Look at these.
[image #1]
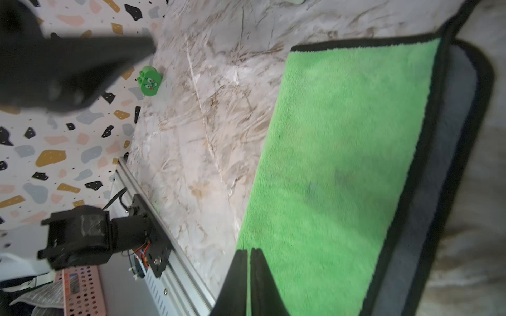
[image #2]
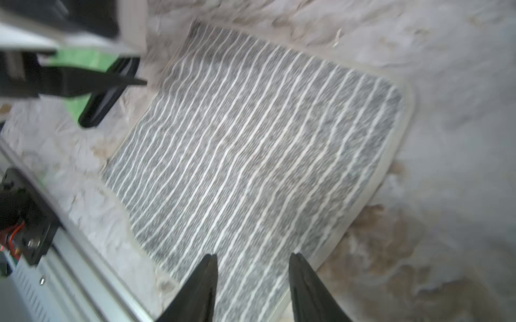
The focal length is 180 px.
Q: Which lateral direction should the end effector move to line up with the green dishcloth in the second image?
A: left
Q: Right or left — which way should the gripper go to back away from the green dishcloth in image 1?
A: left
